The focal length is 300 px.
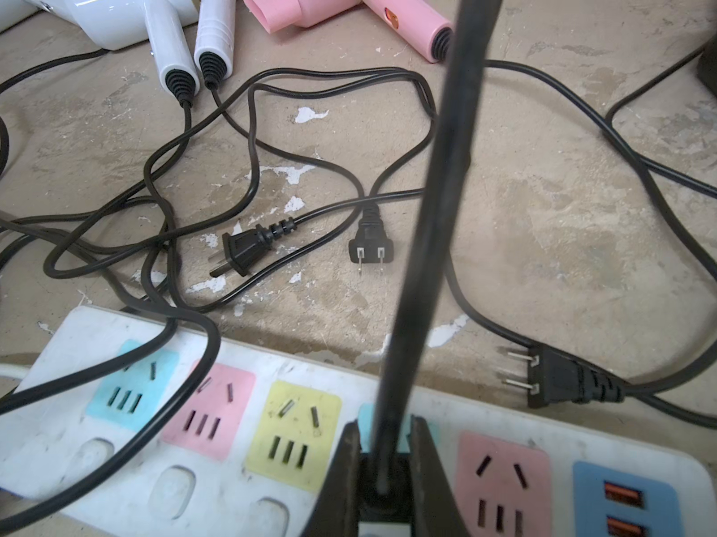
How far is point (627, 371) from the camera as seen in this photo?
146mm

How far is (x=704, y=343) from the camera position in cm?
14.6

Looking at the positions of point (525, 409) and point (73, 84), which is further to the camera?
point (73, 84)

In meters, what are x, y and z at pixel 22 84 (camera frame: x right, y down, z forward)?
(-0.391, -0.200, 0.377)

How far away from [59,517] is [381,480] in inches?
7.21

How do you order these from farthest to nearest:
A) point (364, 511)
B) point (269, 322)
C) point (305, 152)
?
point (305, 152) → point (269, 322) → point (364, 511)

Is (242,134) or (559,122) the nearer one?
(559,122)

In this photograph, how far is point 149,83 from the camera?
1.116 ft

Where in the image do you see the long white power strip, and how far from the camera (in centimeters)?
(41,441), 14.5 centimeters

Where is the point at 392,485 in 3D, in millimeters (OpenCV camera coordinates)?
(9, 53, 78)

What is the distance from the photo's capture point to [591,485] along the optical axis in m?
0.106

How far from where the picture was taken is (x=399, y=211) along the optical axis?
0.697ft

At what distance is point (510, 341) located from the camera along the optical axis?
0.161m

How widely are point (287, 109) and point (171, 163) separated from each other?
10.9 centimetres

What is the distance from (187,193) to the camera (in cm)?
25.1

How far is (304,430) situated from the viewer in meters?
0.130

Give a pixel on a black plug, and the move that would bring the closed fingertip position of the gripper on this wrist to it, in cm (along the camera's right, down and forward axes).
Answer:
(379,484), offset (-0.1, 0.2, -1.7)

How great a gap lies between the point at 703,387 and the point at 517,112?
207 millimetres

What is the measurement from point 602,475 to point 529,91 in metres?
0.264
